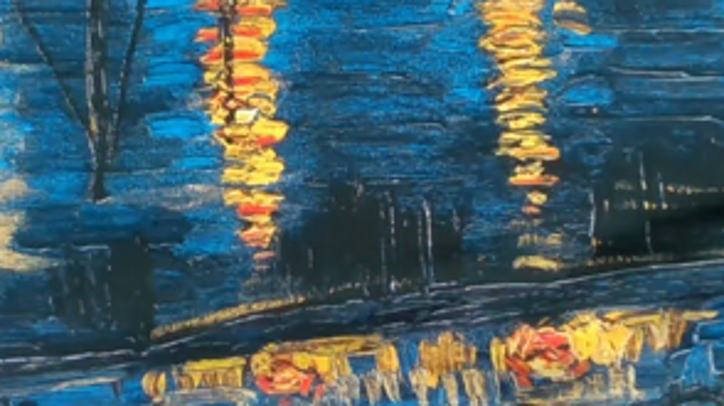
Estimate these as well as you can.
> Can you measure point (414, 79) to point (183, 52)?
1) 3.7 inches
2) 7.1 inches
3) 1.9 inches
1)
> Please tell me the depth of point (378, 1) as seen from the camera.
1) 11.8 inches
2) 17.3 inches
2)
> Let me know whether point (414, 79) is farther from the camera than 33 inches.
1) No
2) Yes
1)
